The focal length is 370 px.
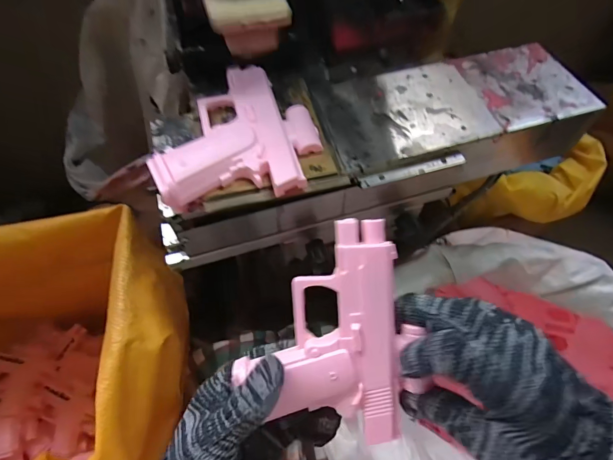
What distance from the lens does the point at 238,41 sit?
244 mm

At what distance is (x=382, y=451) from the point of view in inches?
15.60

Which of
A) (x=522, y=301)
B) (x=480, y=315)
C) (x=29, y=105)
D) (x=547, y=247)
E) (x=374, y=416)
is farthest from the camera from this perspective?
(x=29, y=105)

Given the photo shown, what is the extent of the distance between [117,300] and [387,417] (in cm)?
31.5

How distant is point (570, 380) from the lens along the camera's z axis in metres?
0.191

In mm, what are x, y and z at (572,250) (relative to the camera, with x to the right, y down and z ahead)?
(364, 28, 499)

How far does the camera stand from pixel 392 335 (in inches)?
9.15

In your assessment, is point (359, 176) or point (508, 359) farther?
point (359, 176)

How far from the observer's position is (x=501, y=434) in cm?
19.8

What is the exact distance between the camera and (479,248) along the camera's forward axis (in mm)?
409

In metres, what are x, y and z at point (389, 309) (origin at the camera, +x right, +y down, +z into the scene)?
(0.052, 0.050, 0.230)

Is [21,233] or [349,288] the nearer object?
[349,288]

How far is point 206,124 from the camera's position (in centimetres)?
30.3

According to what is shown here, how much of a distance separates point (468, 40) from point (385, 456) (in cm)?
125.1

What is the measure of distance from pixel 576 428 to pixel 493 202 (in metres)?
0.550

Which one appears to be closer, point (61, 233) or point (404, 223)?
point (404, 223)

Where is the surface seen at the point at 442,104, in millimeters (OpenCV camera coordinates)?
(130, -119, 351)

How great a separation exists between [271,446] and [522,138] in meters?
0.343

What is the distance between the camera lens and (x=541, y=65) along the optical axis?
14.98 inches

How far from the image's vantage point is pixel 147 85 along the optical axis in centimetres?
56.9

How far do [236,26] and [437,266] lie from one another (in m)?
0.311

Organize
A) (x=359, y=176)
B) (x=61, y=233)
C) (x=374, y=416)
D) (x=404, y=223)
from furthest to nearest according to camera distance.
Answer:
(x=61, y=233)
(x=404, y=223)
(x=359, y=176)
(x=374, y=416)

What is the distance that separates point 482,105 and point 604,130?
1385mm
